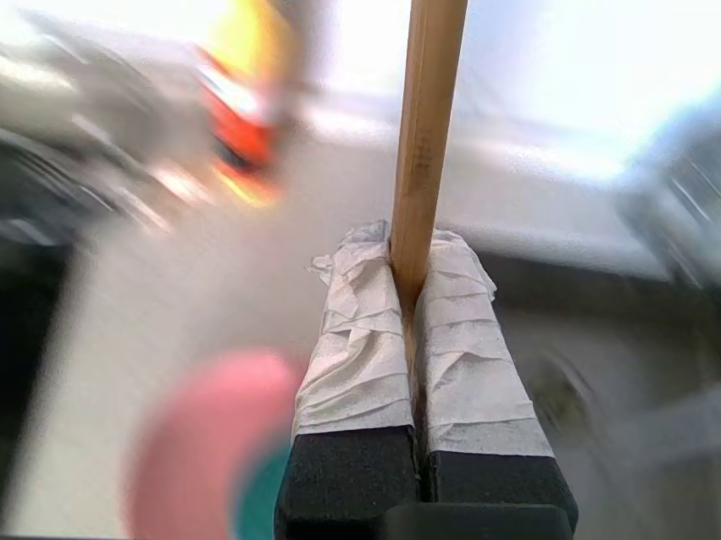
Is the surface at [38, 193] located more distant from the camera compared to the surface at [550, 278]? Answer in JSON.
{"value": false}
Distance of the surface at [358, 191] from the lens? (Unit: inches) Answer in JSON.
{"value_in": 23.0}
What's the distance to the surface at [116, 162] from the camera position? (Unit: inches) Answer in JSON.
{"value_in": 20.8}
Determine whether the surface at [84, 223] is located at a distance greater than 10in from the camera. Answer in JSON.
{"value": true}
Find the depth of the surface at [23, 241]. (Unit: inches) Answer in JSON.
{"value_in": 20.5}
